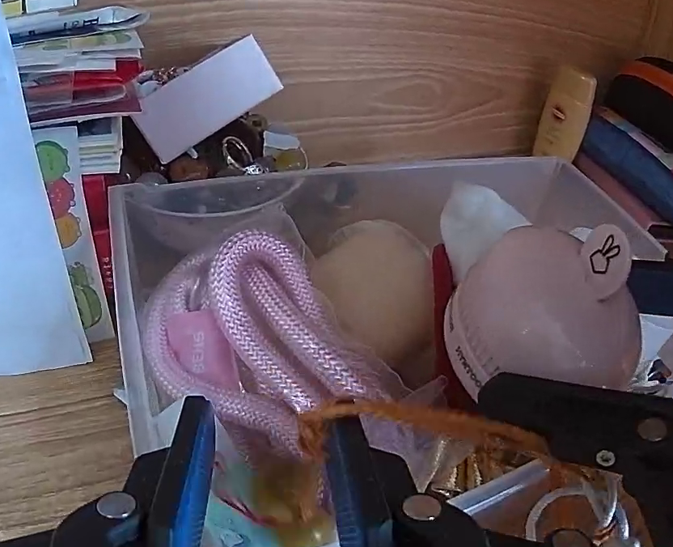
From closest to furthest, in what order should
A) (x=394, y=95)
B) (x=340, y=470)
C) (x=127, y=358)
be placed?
(x=340, y=470) < (x=127, y=358) < (x=394, y=95)

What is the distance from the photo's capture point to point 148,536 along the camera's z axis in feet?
0.225

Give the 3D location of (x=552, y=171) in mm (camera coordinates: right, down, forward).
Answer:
(133, -62, 280)

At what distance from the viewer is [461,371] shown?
0.449ft

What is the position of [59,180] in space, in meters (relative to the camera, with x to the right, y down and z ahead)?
(-0.111, -0.039, 0.176)

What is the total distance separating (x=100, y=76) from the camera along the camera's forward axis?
0.157m

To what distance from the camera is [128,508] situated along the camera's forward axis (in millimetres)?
71

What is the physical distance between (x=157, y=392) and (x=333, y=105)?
0.806 feet

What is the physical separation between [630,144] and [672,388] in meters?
0.299

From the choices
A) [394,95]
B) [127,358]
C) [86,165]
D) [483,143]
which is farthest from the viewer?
[483,143]

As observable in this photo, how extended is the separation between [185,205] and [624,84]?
16.84 inches

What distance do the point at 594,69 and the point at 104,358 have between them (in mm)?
499

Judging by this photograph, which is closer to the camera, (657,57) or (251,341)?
(251,341)

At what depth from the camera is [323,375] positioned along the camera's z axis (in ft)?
0.477

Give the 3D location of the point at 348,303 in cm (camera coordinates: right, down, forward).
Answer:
(0.4, 1.1, 17.8)

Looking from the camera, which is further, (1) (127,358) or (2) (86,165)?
(2) (86,165)

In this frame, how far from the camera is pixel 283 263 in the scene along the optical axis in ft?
0.545

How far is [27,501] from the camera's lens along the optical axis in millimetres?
154

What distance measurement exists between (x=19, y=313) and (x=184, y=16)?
191mm

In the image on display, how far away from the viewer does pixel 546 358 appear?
12.0 centimetres

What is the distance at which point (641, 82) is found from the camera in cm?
38.2

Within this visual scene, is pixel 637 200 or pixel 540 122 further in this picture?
pixel 540 122

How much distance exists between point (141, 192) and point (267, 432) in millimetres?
110
